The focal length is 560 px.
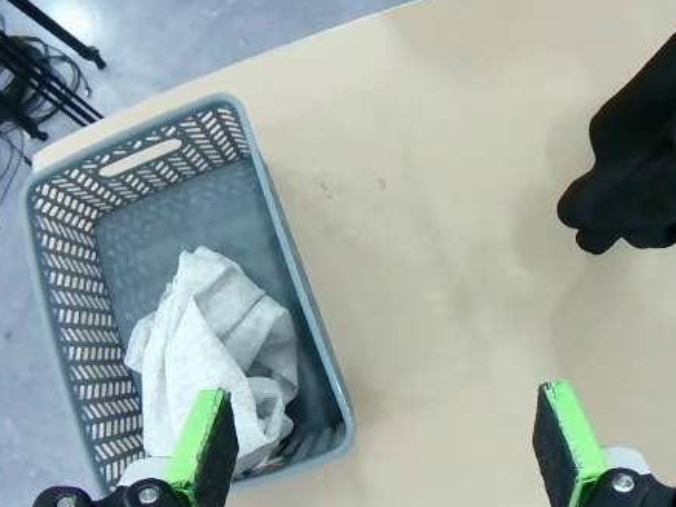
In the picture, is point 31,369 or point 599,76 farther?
point 31,369

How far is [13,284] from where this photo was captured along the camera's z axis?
1.532m

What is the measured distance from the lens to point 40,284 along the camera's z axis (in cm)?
43.6

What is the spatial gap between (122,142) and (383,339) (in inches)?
11.75

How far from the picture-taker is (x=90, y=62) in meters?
1.624

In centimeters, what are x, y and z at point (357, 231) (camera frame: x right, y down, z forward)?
(1.9, -2.1, 54.2)

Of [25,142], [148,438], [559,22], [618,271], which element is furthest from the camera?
[25,142]

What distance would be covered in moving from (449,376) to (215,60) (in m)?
1.343

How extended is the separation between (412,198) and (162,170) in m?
0.247

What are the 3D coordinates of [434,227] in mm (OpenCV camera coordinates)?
(93, -25, 535)

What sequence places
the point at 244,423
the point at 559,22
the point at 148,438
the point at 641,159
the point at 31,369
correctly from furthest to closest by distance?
the point at 31,369
the point at 559,22
the point at 148,438
the point at 244,423
the point at 641,159

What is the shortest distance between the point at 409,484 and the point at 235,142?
0.367 meters

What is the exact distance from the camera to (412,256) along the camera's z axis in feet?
1.746

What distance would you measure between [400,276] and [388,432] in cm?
15.0

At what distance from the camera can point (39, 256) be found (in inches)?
17.52

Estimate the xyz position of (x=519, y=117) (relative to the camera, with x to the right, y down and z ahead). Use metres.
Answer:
(0.187, -0.139, 0.542)

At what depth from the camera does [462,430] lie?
1.645 feet

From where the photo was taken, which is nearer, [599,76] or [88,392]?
[88,392]

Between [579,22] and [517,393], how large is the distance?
0.413 metres

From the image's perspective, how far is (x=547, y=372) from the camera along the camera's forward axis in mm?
501

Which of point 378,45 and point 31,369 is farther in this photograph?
point 31,369

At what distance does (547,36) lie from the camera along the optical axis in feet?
1.816

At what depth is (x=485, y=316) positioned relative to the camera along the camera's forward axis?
0.516 m
